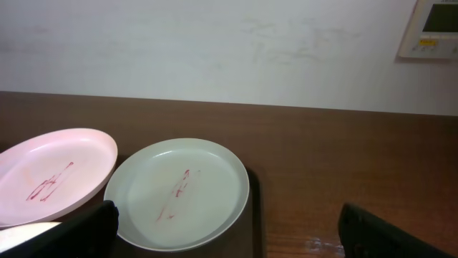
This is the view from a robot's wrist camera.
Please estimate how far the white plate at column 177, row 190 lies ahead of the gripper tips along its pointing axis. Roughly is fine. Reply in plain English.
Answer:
The gripper's remaining advance to be level with the white plate at column 177, row 190 is 0.19 meters.
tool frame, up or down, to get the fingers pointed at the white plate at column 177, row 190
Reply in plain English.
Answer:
In gripper coordinates, the vertical direction toward the white plate at column 177, row 190 is down.
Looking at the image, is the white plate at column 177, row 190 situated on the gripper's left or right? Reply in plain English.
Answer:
The white plate at column 177, row 190 is positioned to the gripper's left.
